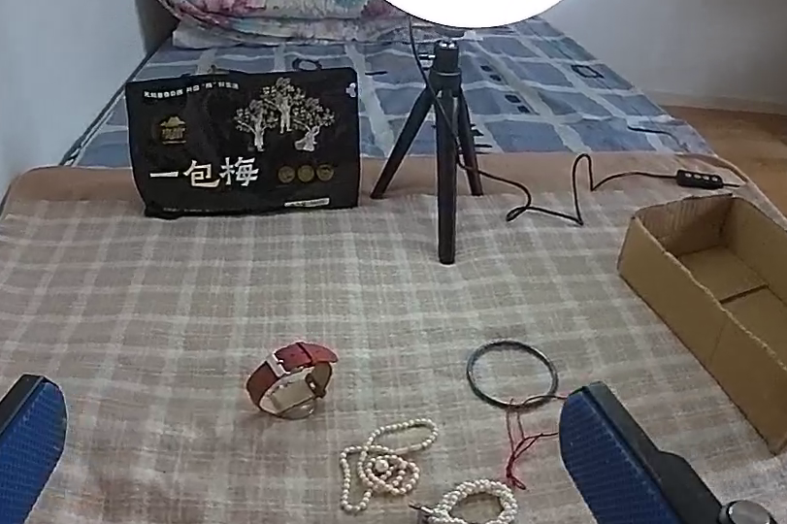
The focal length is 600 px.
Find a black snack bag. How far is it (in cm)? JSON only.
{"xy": [218, 143], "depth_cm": 59.7}
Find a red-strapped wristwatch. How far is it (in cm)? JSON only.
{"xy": [289, 383], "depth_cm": 40.1}
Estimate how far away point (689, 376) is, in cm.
39.4
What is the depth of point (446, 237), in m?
0.559
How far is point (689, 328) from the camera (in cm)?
41.4
